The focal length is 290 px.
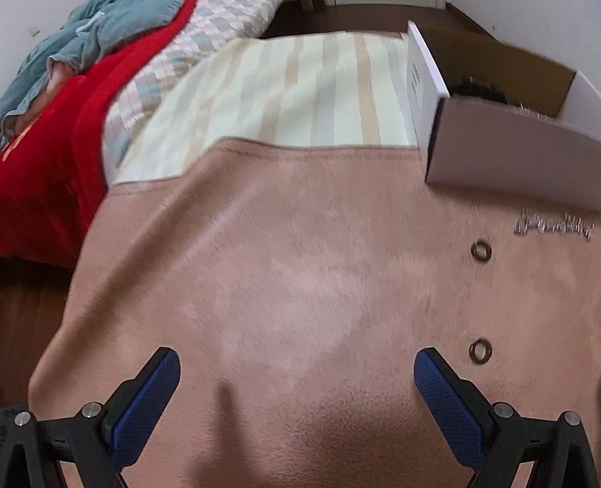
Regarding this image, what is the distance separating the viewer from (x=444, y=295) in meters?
0.140

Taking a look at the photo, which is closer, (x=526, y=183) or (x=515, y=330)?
(x=515, y=330)

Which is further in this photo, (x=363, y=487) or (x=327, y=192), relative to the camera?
(x=327, y=192)

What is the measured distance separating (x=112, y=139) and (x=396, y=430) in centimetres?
36.9

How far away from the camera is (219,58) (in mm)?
312

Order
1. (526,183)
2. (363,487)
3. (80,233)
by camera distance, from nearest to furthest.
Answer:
1. (363,487)
2. (526,183)
3. (80,233)

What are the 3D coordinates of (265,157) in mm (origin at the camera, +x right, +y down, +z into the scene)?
(-25, -63, 202)

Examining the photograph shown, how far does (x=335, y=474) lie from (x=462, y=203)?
176mm

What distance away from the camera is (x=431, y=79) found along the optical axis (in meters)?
0.127

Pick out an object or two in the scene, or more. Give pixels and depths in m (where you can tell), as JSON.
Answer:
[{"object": "bracelet", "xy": [554, 227]}, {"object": "rings", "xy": [480, 350]}, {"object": "pink cloth", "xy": [293, 253], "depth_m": 0.167}, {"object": "striped cloth", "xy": [293, 85], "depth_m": 0.241}]

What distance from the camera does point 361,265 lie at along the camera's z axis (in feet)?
0.512

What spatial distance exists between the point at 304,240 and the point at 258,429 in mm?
110

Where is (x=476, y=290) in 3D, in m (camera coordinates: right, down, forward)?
(0.099, 0.024, 0.137)

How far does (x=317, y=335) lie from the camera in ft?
0.467

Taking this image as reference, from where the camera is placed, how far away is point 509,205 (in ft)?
0.515

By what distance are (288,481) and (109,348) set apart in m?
0.143

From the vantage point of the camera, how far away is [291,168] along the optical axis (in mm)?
198

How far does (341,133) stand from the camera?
20.7 centimetres
